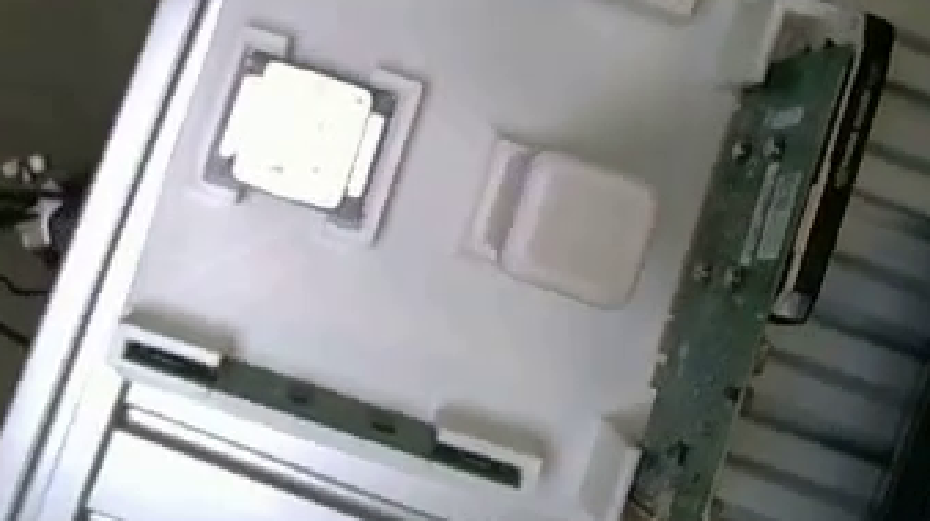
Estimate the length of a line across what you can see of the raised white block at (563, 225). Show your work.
Real size: about 2.8 cm
Endpoints: (541, 287), (586, 164)
Size in pixels = sqrt((586 - 541)^2 + (287 - 164)^2) = 131 px
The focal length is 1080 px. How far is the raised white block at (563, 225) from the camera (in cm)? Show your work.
Depth = focal length * real size / size in pixels = 1080 * 2.8 / 131 = 23.1 cm
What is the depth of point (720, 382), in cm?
30.5
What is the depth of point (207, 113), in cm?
37.0
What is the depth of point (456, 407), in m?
0.368
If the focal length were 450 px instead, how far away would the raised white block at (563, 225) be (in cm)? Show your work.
Depth = focal length * real size / size in pixels = 450 * 2.8 / 131 = 9.6 cm
